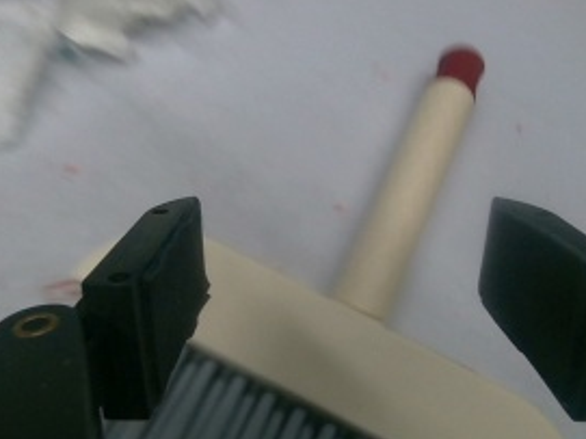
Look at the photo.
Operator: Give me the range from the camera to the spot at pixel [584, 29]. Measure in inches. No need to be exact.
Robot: 11 in.
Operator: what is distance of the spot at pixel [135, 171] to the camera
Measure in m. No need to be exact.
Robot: 0.18 m.
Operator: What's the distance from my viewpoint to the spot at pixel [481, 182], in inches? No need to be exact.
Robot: 8 in.
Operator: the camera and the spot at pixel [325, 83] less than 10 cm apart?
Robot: No.
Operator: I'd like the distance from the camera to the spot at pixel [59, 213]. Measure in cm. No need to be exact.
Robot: 16 cm.
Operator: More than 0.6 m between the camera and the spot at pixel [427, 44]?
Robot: No.
